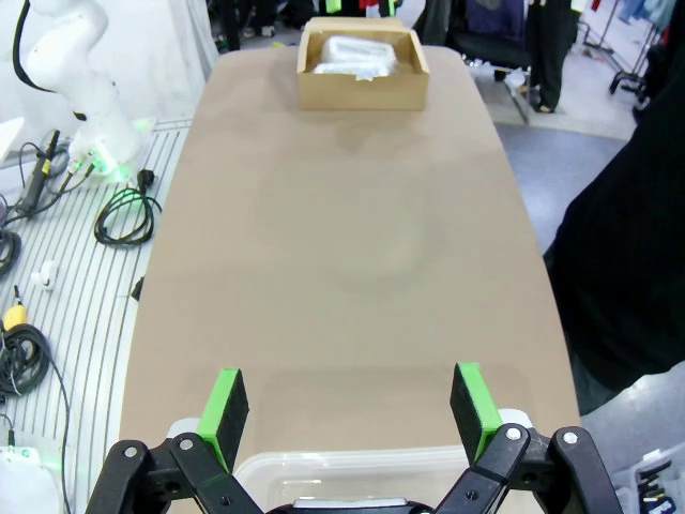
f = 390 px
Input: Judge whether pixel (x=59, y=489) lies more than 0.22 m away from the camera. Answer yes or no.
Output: Yes.
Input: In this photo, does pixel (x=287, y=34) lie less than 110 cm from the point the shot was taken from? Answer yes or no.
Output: No.
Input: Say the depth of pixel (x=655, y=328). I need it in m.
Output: 0.437 m.
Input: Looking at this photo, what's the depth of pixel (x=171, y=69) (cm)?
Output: 164.9 cm.
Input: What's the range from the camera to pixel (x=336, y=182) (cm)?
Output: 61.5 cm.
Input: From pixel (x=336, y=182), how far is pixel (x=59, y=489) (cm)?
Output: 71.9 cm.
